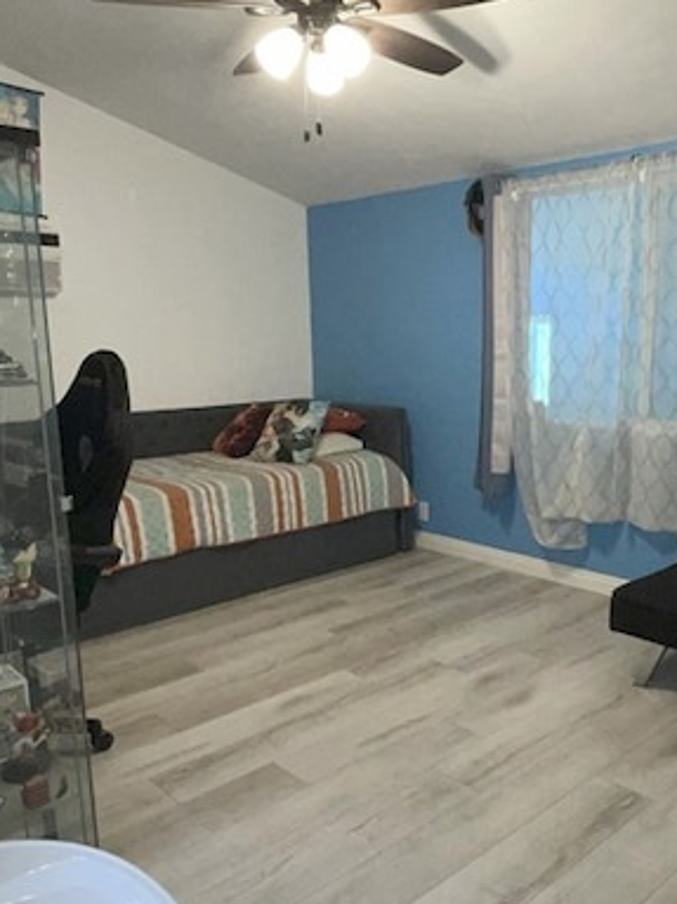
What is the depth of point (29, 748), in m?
1.919
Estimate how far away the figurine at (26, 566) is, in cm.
188.1
